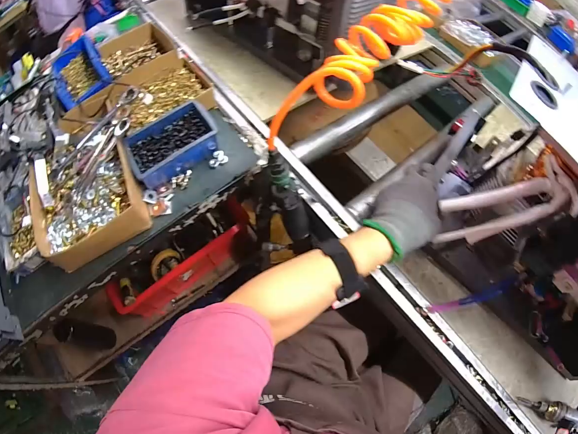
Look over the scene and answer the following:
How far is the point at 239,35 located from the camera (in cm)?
65.7

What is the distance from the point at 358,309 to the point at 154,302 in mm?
517

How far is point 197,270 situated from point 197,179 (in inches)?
14.78

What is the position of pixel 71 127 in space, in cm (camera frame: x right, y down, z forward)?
(-41.3, -16.2, 44.8)

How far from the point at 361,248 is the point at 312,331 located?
24.7cm

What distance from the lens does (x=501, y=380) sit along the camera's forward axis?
1.181 ft

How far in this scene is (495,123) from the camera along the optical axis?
1.974 ft

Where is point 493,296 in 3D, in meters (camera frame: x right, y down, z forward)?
(0.336, 0.137, 0.411)

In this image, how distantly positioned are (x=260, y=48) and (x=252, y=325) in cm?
60.2

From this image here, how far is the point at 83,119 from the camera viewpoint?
45.3 cm

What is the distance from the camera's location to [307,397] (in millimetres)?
400

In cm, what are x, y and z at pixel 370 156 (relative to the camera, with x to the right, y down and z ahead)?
(22.8, -16.9, 82.4)

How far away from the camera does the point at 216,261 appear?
0.784m

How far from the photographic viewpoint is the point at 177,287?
2.464 ft

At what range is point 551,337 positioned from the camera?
528 mm

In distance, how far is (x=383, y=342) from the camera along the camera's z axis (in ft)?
1.652
